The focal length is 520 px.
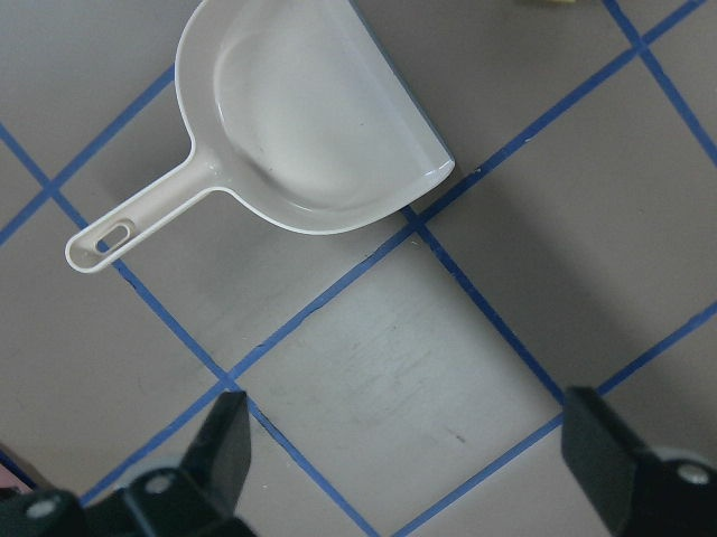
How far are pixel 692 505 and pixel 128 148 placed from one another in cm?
49.5

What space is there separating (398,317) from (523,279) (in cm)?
12.1

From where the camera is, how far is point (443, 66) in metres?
0.449

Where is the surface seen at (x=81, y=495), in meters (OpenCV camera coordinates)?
(-0.299, 0.238, 0.544)

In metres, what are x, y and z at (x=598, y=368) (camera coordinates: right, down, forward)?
(0.220, 0.097, 0.498)

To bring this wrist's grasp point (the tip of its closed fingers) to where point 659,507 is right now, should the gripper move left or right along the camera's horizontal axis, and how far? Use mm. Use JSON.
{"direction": "right", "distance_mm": 35}

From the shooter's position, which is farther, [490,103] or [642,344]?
[642,344]

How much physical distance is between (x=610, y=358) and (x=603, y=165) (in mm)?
181

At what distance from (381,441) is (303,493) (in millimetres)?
100

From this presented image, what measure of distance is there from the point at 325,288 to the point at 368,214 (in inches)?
3.28

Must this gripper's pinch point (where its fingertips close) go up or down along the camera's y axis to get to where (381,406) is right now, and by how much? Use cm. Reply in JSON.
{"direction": "down", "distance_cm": 9.8}

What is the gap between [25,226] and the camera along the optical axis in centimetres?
49.1

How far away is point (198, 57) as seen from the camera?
42.9 centimetres

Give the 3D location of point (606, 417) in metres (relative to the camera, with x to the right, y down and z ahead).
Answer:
(0.056, 0.035, 0.122)

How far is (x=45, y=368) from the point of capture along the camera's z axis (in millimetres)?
518

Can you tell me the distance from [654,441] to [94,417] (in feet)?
1.825

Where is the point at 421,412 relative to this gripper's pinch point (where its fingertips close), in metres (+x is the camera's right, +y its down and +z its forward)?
(0.042, 0.104, 0.354)

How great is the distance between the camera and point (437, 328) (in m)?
0.496

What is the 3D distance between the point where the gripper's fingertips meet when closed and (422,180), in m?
0.324

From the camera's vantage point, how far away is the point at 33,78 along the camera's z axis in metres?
0.464

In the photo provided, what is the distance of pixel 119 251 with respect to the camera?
395 mm

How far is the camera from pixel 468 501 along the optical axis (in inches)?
20.89

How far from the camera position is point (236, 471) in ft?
0.425
